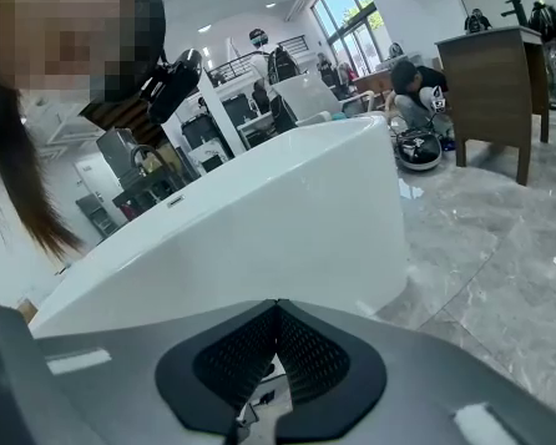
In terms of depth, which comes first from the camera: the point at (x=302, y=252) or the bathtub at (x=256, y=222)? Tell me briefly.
That would be the bathtub at (x=256, y=222).

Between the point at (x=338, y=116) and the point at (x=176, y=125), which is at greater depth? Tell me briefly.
It would be the point at (x=176, y=125).

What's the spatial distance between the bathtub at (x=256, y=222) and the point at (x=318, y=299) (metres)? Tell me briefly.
They're about 0.275 metres apart.

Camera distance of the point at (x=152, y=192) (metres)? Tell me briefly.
Approximately 2.696 metres.

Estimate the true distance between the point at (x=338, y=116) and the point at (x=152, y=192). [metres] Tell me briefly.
It's about 2.912 metres.

